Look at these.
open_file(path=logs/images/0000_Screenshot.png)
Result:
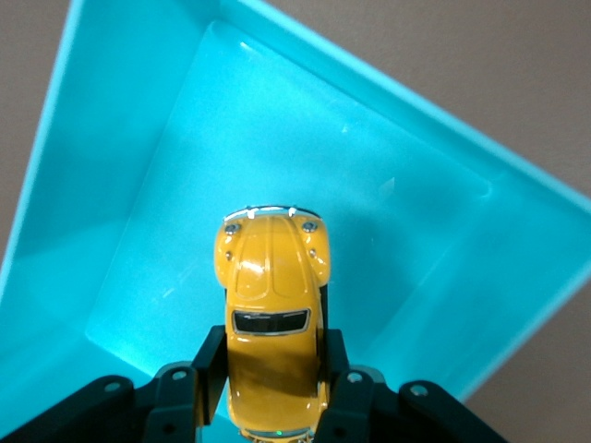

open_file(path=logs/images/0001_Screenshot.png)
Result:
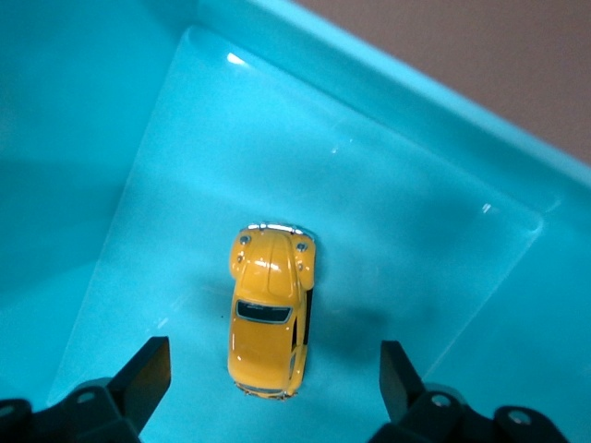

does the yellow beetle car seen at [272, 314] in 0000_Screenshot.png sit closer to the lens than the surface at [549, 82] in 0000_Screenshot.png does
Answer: yes
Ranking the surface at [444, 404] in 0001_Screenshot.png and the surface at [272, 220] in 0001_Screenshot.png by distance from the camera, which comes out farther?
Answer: the surface at [272, 220] in 0001_Screenshot.png
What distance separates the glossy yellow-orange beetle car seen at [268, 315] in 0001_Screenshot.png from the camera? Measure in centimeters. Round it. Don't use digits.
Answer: nineteen centimetres
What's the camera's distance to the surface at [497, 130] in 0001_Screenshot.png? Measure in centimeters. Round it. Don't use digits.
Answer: ten centimetres
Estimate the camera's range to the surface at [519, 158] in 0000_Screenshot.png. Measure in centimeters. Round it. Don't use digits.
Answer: twenty-three centimetres
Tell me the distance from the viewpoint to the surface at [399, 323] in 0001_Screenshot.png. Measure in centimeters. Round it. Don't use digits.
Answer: twenty-two centimetres
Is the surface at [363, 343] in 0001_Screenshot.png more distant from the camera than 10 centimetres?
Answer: yes
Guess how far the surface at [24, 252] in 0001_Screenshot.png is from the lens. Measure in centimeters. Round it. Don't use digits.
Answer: seventeen centimetres
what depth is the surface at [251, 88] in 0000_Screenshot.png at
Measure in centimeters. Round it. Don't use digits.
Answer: twenty-five centimetres
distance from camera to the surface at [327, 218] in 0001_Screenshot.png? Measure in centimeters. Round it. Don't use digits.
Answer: twenty-one centimetres
